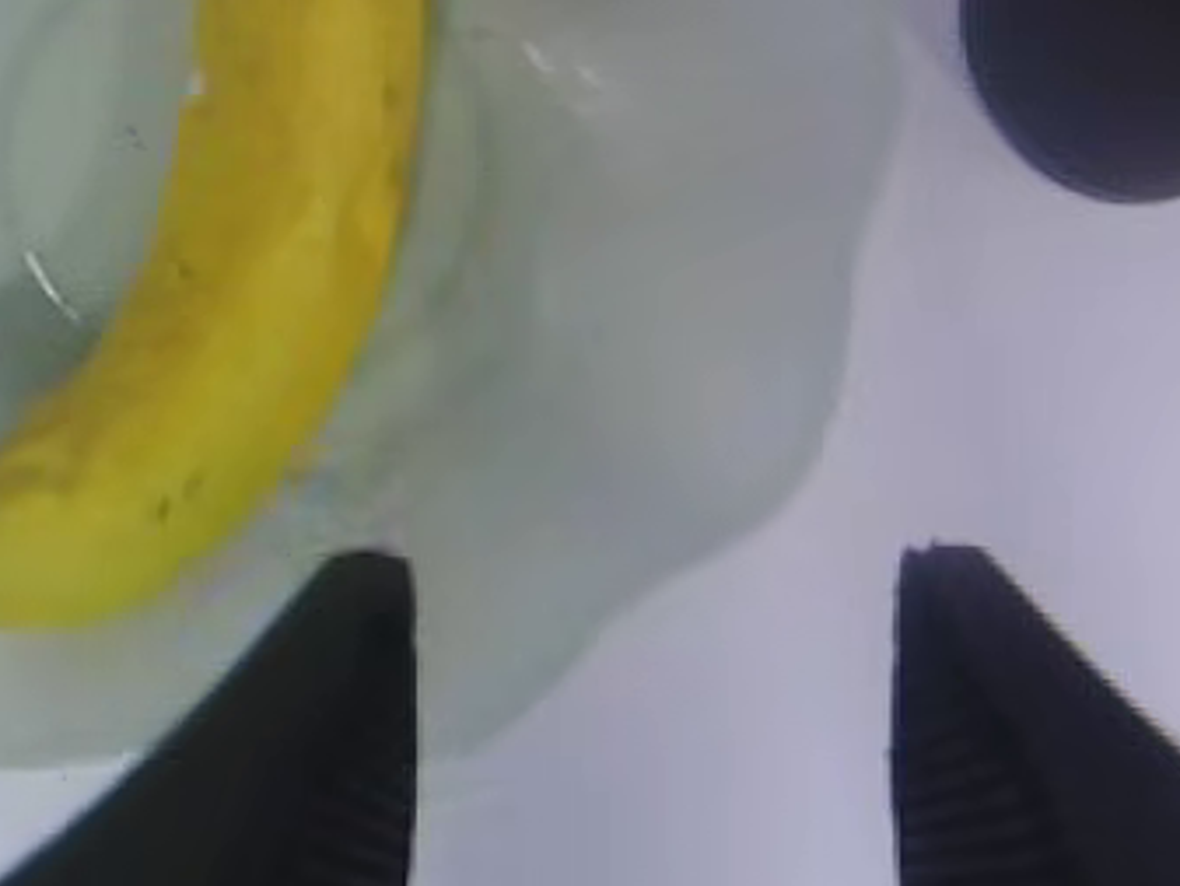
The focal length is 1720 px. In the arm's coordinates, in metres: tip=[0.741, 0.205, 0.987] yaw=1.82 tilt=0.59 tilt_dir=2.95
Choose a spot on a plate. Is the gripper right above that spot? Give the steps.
Plate: pixel (663, 176)
Going straight down, the gripper lands at: (336, 559)
Gap right in the image ≈ 0.054 m
Gap up in the image ≈ 0.070 m
Image right, in the arm's axes = (cos(yaw), sin(yaw)) = (cos(1.82), sin(1.82)) = (-0.247, 0.969)
Image up, in the arm's axes = (-sin(yaw), cos(yaw)) = (-0.969, -0.247)
Move = gap right * image right + gap up * image up = 0.054 * (-0.247, 0.969) + 0.070 * (-0.969, -0.247) = (-0.081, 0.035) m
New position = tip + move = (0.741, 0.205) + (-0.081, 0.035) = (0.660, 0.240) m
Length of the move = sqrt((-0.081)^2 + 0.035^2) = 0.088 m
Lined up (within 0.02 m)? 0.088 >= 0.02, so no
